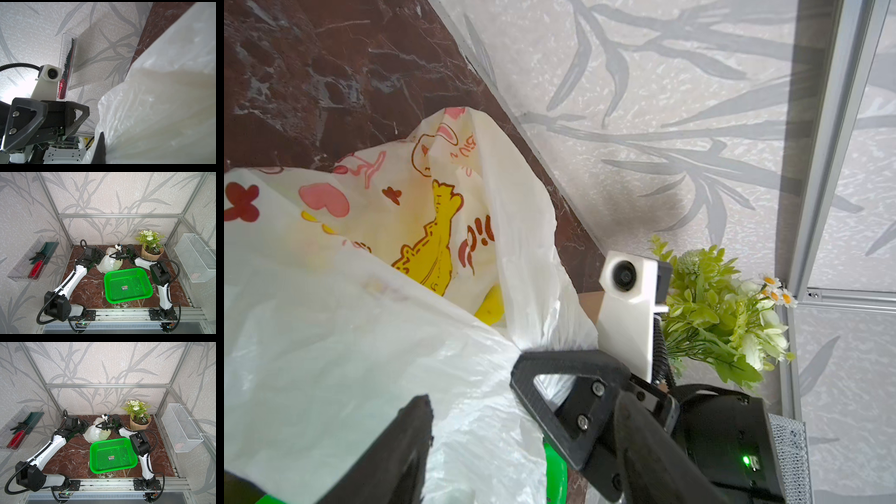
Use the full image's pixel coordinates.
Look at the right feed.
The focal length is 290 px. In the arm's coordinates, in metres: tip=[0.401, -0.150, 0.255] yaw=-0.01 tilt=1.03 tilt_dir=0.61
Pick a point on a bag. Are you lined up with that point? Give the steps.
Bag: at (539, 342)
Spot straight below the gripper: (291, 322)
Offset right in the image ≈ 0.061 m
Offset up in the image ≈ 0.003 m
Image right, in the arm's axes = (cos(yaw), sin(yaw)) = (cos(-0.01), sin(-0.01)) = (1.000, -0.010)
Image up, in the arm's axes = (-sin(yaw), cos(yaw)) = (0.010, 1.000)
Move = offset right × image right + offset up × image up = 0.061 × (1.000, -0.010) + 0.003 × (0.010, 1.000) = (0.061, 0.002) m
Goal = tip + move = (0.401, -0.150) + (0.061, 0.002) = (0.462, -0.148) m
Distance to move = √(0.061² + 0.002²) = 0.061 m
Lined up (within 0.02 m)? 0.061 ≥ 0.02, so no
